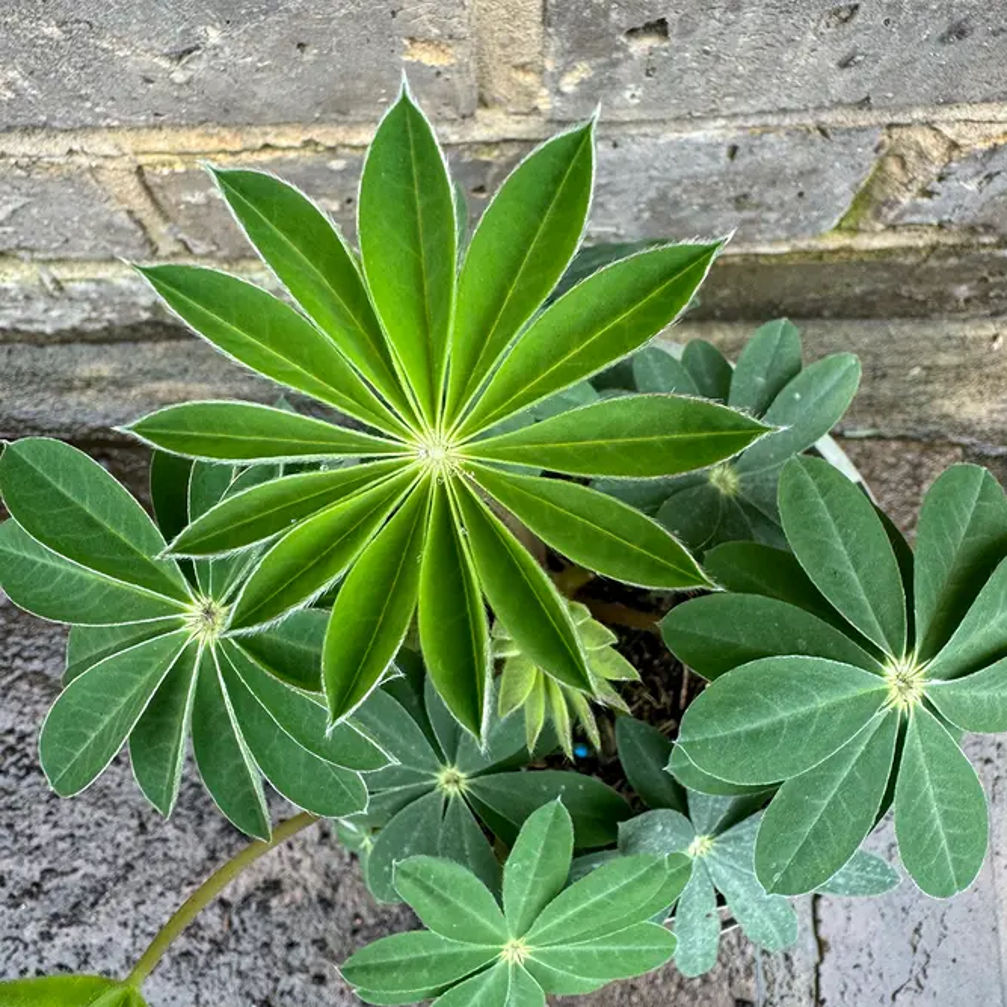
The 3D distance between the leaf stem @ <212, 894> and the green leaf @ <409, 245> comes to 17.1 centimetres.
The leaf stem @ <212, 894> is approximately 0.4 centimetres in width.
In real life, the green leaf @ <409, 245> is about 6.6 centimetres long.
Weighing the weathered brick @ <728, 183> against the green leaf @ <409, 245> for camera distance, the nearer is the green leaf.
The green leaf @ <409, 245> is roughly 1.9 centimetres across.
